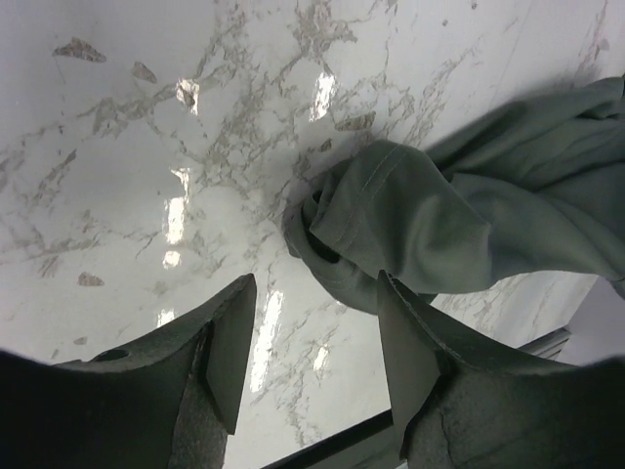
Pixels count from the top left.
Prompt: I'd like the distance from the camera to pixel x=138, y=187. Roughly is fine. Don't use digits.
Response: sixteen centimetres

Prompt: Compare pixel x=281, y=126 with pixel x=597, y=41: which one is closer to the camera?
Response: pixel x=281, y=126

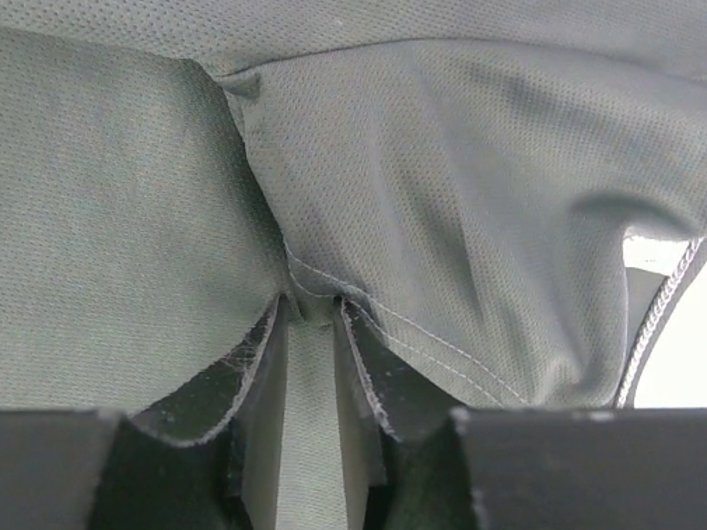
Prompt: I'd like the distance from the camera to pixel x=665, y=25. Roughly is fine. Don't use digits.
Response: seventeen centimetres

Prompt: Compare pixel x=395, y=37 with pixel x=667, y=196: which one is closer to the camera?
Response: pixel x=395, y=37

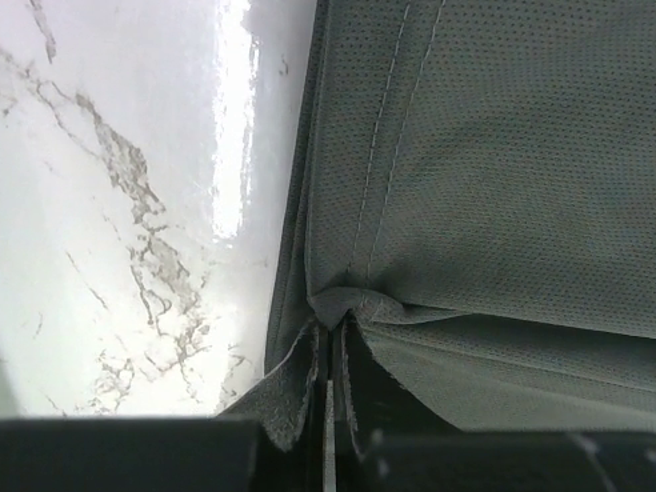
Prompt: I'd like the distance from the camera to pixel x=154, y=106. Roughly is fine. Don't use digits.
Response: thirteen centimetres

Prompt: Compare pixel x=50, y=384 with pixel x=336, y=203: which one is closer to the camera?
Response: pixel x=336, y=203

